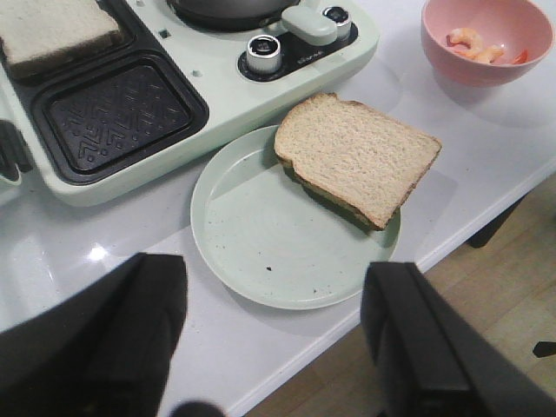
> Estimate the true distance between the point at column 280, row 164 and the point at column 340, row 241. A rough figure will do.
Estimated: 0.10 meters.
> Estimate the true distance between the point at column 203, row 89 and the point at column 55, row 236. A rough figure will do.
Estimated: 0.19 meters.
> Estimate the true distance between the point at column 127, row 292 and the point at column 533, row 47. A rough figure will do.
Estimated: 0.51 meters.
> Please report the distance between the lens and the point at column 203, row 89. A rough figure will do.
Roughly 0.40 meters from the viewpoint.
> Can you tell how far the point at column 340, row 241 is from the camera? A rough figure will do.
It's about 0.38 meters away.
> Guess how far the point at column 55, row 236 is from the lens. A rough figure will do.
Somewhere near 0.38 meters.
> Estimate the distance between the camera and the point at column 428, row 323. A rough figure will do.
Depth: 0.09 meters.
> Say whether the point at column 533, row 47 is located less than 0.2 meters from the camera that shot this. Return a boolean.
False
